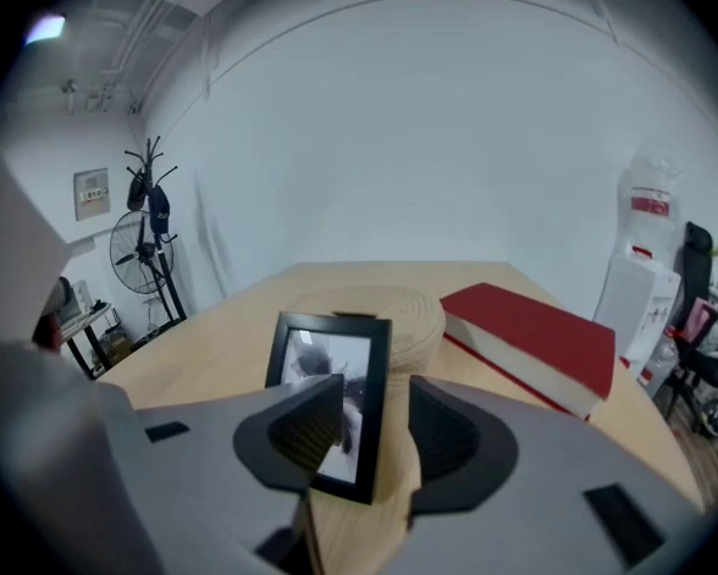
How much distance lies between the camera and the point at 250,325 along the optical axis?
0.400m

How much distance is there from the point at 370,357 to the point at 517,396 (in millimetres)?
202

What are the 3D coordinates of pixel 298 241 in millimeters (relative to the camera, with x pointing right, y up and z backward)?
(-314, 239, -919)

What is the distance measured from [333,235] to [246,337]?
0.616 metres

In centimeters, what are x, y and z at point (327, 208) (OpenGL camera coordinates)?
(-14.6, 36.3, -80.2)

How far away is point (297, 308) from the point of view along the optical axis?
27.2cm

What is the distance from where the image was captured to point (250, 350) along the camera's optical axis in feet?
1.024

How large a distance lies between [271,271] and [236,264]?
341 millimetres

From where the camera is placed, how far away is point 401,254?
0.778 meters

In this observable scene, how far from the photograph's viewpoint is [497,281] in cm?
47.1

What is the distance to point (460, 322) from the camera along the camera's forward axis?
253mm

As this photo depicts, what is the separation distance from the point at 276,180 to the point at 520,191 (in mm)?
1102

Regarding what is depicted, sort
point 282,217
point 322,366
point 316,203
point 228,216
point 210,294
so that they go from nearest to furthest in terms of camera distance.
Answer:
1. point 322,366
2. point 316,203
3. point 282,217
4. point 228,216
5. point 210,294

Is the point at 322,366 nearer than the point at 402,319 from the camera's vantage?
Yes

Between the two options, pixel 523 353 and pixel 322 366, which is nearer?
pixel 322 366

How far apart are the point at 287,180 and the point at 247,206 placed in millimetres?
335

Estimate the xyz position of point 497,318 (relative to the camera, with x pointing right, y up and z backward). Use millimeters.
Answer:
(207, -47, -232)

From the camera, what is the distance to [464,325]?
24.8cm

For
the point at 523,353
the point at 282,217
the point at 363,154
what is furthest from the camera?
the point at 282,217

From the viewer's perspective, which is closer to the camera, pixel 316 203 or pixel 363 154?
pixel 363 154

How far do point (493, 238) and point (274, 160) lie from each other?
1087 millimetres

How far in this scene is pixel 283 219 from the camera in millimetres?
897

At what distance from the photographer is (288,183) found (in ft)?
2.666
